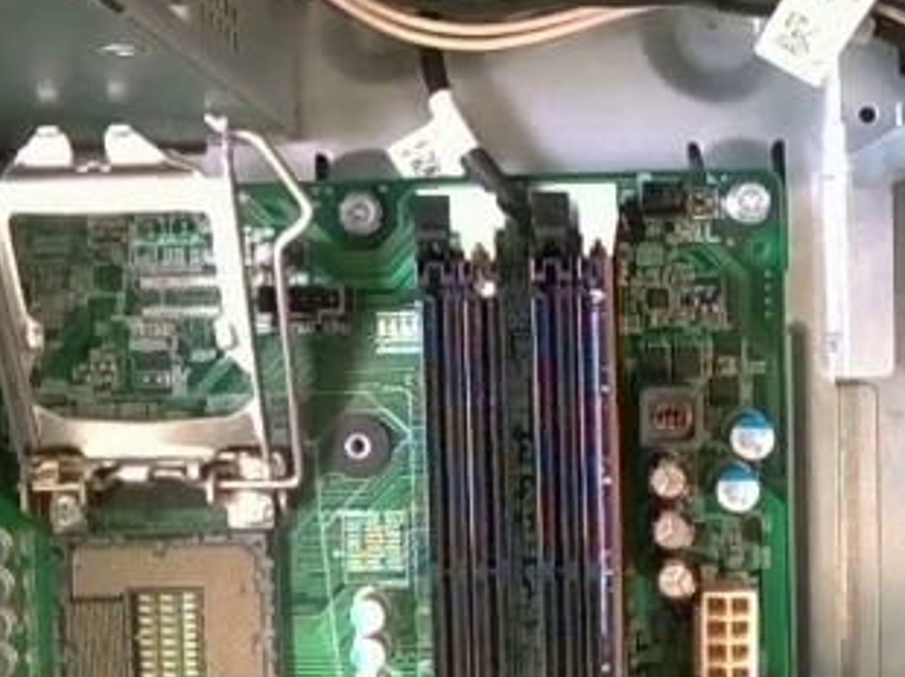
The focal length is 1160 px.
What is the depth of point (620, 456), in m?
0.21
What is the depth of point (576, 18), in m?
0.22
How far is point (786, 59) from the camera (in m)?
0.19
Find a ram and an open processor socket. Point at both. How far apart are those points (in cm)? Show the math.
Ram: pixel (576, 503), depth ≈ 21.0 cm
Open processor socket: pixel (156, 623), depth ≈ 21.7 cm
Difference across the image ≈ 8.2 cm
Depth difference = 21.7 - 21.0 = 0.7 cm
Total distance = √(difference across the image² + depth difference²) = √(8.2² + 0.7²) = 8.2 cm
